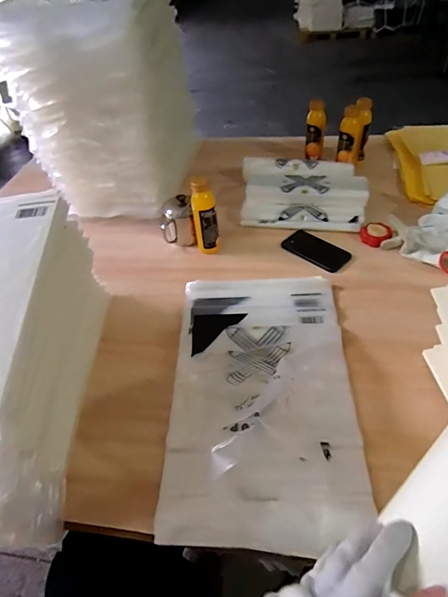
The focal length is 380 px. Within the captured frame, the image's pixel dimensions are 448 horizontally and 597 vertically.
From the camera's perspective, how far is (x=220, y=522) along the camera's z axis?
0.494 meters

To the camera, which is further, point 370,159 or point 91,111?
point 370,159

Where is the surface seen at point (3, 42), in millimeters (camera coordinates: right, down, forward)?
(-375, -434, 647)

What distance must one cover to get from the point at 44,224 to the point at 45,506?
0.376 meters

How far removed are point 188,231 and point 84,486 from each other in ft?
1.843

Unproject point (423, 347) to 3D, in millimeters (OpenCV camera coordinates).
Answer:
(342, 83, 653)

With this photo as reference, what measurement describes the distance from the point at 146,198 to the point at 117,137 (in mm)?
156

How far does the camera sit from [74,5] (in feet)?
2.105

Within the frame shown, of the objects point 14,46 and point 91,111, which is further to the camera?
point 91,111

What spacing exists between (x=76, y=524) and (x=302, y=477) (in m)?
0.307

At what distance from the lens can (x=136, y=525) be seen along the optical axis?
503mm

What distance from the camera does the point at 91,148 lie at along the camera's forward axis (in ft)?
2.744

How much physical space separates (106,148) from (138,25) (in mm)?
246

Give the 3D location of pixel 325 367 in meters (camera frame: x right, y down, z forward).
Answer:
(0.156, 0.106, 0.584)

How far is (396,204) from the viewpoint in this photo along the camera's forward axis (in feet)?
3.053

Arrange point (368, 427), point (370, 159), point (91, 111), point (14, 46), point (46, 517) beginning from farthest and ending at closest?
1. point (370, 159)
2. point (91, 111)
3. point (14, 46)
4. point (368, 427)
5. point (46, 517)

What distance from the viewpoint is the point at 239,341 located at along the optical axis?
0.680 m

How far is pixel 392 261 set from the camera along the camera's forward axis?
80.3 cm

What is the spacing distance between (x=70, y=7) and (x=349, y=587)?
2.836 feet

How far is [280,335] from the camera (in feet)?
2.221

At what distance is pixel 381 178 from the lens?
1.032m

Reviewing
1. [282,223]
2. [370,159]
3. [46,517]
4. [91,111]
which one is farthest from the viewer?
[370,159]

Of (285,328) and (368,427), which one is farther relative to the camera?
(285,328)
